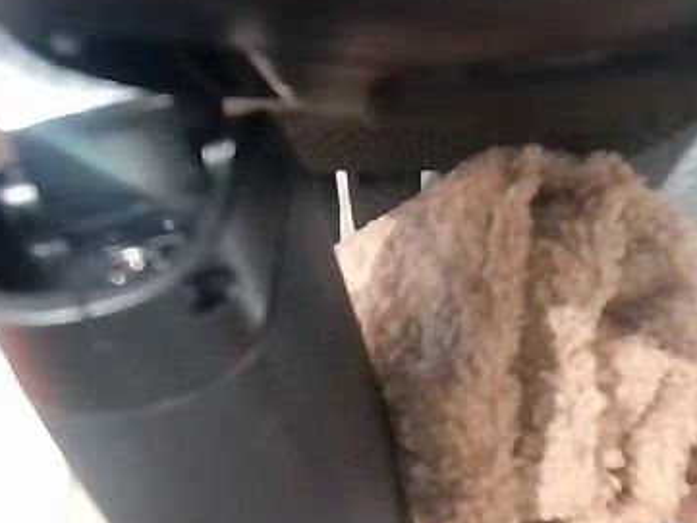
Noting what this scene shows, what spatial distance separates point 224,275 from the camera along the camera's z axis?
0.188ft

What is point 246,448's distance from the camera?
66mm

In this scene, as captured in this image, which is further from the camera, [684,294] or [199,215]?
[684,294]

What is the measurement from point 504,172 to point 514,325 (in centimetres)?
2.1

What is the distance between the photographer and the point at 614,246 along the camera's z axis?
0.077 metres

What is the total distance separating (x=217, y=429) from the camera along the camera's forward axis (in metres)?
0.064

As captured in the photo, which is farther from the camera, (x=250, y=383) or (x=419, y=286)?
(x=419, y=286)

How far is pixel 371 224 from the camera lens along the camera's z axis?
9.3 centimetres

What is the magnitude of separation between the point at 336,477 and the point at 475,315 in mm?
29

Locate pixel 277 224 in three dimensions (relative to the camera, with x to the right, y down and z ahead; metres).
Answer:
(-0.007, -0.004, 0.063)

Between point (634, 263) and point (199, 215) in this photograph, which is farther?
point (634, 263)

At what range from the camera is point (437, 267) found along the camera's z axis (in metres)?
0.082

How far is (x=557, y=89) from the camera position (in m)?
0.062

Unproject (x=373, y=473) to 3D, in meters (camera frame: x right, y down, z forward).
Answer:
(0.003, 0.030, 0.079)

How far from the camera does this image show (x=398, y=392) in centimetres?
8.3

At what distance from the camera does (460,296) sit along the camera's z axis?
0.080 m

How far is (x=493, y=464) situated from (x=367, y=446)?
19 millimetres

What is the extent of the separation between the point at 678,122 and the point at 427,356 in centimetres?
4.3

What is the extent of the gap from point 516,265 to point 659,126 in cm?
2.4

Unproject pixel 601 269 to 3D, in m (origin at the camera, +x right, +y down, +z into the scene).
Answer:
(0.035, 0.001, 0.078)
